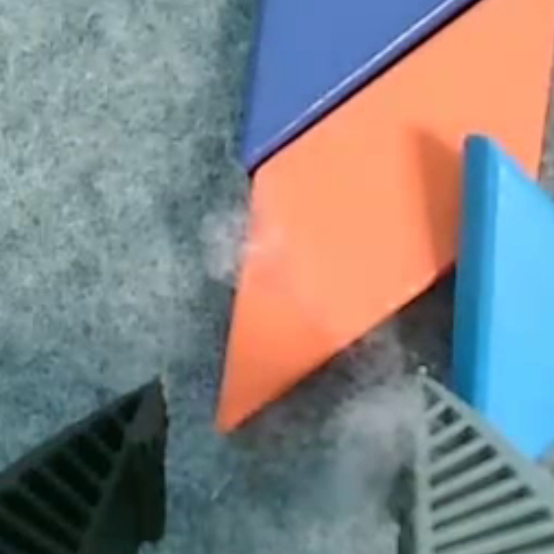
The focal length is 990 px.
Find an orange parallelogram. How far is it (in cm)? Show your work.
Position in the image: (358, 204)
Edges: (333, 113), (450, 266)
Size in the image = √((450 - 333)² + (266 - 113)²) = 193 px
Actual size ≈ 2.4 cm
Depth = focal length × actual size / size in the image = 990 × 2.4 / 193 = 12.3 cm
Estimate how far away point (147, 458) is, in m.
0.115
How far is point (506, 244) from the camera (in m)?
0.113
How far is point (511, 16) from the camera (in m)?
0.124
